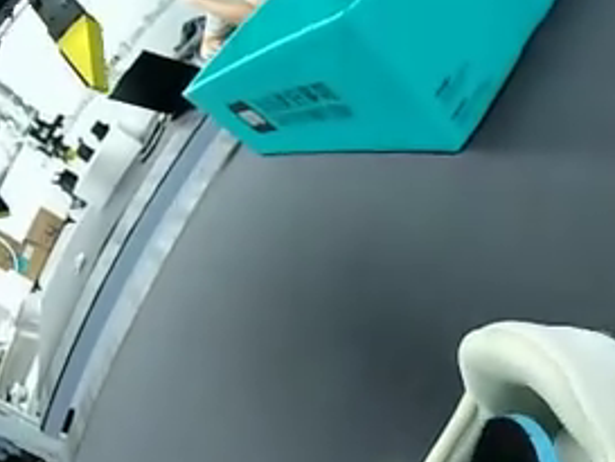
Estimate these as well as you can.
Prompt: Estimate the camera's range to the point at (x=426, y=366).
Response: 25.8cm

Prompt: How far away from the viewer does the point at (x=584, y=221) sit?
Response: 23.2cm

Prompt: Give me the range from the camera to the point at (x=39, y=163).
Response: 381.9cm

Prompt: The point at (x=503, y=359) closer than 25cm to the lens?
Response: yep

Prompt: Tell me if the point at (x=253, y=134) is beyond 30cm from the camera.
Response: yep

